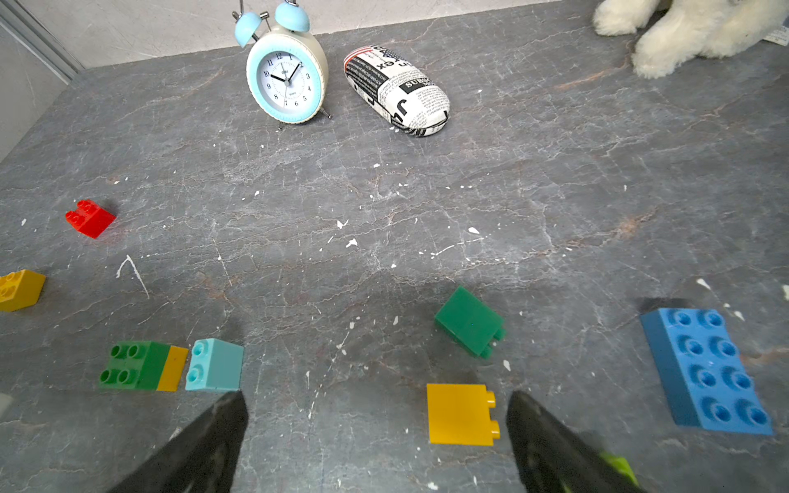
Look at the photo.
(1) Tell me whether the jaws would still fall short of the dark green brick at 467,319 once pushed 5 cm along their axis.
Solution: Yes.
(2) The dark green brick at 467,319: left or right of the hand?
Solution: Right.
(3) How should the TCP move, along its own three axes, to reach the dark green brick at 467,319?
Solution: Right by 6.2 cm / down by 4.6 cm / forward by 9.6 cm.
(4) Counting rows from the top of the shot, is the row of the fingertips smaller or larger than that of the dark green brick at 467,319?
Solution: Larger.
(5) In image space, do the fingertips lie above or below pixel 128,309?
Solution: Below.
